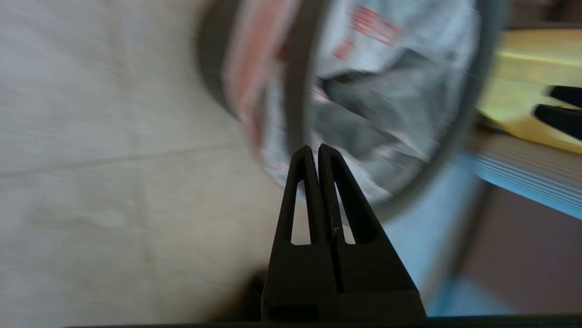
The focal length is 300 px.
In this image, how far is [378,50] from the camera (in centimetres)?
28.4

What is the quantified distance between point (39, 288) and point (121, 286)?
0.341 ft

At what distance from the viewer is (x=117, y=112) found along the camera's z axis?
39.2 cm

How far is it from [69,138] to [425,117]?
17.14 inches

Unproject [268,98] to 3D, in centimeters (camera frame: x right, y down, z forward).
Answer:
(-1.3, -4.0, 18.0)

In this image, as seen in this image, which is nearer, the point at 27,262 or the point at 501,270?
the point at 27,262

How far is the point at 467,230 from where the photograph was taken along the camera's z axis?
1.18 meters

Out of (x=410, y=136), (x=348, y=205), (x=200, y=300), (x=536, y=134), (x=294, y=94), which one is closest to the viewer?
(x=348, y=205)

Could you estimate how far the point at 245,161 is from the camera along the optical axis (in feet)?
1.73

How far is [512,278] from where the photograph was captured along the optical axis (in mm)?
1063

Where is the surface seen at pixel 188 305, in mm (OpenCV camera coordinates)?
(-197, 269, 567)

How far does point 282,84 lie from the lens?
0.17 m

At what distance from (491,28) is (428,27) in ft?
0.20

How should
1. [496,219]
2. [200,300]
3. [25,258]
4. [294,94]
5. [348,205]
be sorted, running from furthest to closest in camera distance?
[496,219] → [200,300] → [25,258] → [294,94] → [348,205]

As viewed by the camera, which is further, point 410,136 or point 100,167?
point 100,167

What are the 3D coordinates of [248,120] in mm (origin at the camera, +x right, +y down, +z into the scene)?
(-28, -30, 200)

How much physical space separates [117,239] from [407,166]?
0.43 m

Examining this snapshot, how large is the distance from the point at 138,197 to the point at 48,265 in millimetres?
147

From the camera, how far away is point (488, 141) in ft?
2.55

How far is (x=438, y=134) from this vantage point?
33.6 centimetres

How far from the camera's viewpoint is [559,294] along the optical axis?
0.95 meters

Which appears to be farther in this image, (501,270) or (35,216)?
(501,270)

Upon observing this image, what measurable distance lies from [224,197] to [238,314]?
290 mm
